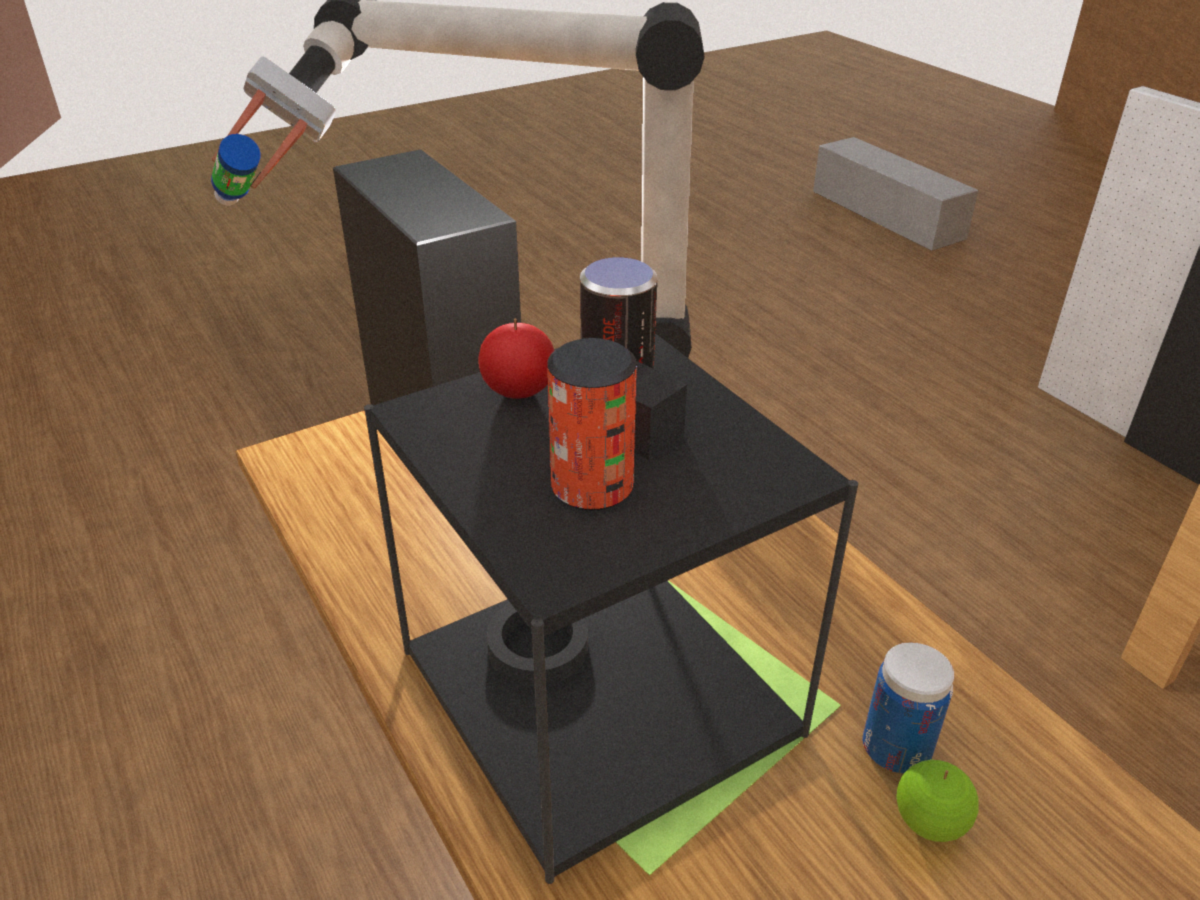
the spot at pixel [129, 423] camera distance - 118.4 in
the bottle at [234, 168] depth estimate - 47.0 in
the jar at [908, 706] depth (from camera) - 36.2 in
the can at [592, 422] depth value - 29.1 in
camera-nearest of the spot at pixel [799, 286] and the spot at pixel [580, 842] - the spot at pixel [580, 842]
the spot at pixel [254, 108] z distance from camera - 50.1 in
